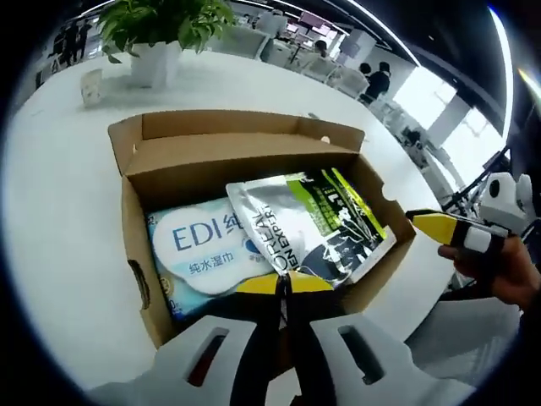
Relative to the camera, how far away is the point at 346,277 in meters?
0.14

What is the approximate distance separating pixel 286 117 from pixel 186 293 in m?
0.33

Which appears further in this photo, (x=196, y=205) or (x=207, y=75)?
(x=207, y=75)

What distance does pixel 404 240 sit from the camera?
0.20 meters

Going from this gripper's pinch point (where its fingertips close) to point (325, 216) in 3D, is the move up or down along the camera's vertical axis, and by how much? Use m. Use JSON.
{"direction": "up", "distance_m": 0.030}

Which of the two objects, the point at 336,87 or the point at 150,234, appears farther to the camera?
the point at 336,87

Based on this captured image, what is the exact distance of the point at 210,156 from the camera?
0.470ft

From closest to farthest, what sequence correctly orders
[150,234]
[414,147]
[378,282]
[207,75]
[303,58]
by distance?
[150,234], [378,282], [207,75], [303,58], [414,147]

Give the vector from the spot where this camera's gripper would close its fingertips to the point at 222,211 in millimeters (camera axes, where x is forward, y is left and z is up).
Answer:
(16, 42, 38)

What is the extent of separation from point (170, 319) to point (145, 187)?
0.325 feet

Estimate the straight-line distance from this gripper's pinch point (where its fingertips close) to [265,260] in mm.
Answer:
8

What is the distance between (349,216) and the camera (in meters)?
0.19

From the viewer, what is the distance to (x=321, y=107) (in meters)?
0.58

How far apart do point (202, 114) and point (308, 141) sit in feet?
0.57

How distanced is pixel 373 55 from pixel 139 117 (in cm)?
673.8

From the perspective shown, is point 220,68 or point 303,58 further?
point 303,58

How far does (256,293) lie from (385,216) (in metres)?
0.23

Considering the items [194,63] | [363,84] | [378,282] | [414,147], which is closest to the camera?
[378,282]

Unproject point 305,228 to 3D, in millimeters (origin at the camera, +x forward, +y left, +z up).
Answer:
(154, -24, -28)

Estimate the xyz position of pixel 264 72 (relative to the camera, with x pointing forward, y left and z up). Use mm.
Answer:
(635, 60, 529)

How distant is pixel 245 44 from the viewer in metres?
1.19

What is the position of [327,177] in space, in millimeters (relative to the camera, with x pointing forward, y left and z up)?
(210, -59, 23)

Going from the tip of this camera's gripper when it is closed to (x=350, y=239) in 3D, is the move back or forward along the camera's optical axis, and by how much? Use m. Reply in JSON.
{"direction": "forward", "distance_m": 0.044}

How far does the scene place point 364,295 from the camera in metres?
0.13

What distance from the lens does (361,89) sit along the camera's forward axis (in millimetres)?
2418

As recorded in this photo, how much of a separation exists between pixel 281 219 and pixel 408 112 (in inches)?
237.89

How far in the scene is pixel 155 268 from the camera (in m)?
0.10
